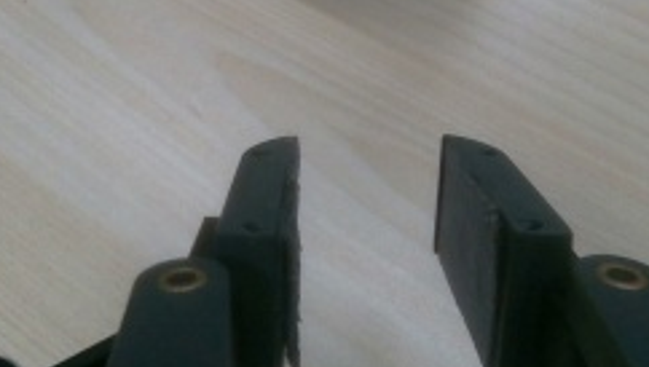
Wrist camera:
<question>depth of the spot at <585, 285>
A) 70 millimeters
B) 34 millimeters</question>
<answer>A</answer>
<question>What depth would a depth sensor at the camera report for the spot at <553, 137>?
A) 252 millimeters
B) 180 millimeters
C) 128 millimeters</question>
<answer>B</answer>
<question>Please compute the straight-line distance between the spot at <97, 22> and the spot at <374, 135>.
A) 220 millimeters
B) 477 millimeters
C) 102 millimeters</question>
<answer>C</answer>
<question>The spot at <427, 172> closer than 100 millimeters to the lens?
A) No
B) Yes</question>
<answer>A</answer>
